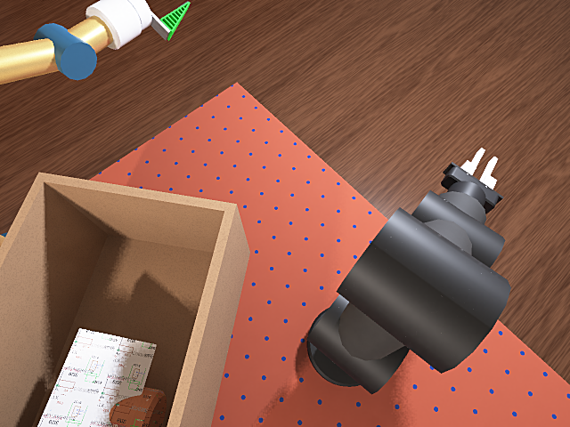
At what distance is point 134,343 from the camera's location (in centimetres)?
59.5

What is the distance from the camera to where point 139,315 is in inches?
26.84

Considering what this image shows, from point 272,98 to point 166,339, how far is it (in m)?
1.254

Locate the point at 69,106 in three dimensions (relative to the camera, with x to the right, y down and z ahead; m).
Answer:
(-0.952, -0.473, 1.654)

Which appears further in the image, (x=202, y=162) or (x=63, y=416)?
(x=202, y=162)

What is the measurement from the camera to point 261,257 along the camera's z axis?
72.9 centimetres

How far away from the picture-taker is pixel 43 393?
625mm

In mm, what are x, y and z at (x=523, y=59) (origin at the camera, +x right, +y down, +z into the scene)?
(1116, -724, 1757)

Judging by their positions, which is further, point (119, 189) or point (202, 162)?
point (202, 162)

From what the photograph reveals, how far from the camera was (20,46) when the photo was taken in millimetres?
500

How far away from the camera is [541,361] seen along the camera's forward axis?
65.0 cm

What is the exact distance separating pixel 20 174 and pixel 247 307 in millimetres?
1335

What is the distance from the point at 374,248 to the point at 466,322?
8.7 cm

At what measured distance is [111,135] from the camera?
158.9cm

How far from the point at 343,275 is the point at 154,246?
37.1cm

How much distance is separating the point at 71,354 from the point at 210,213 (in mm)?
298

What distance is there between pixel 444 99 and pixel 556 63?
59.1 centimetres

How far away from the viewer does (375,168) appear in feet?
4.980

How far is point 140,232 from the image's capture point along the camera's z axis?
69.5cm

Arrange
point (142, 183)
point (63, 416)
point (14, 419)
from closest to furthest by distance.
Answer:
point (63, 416) → point (14, 419) → point (142, 183)

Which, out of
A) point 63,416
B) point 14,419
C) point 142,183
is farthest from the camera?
point 142,183

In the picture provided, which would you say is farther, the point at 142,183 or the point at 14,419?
the point at 142,183

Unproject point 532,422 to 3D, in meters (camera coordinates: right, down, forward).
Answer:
(0.403, 0.342, 0.612)
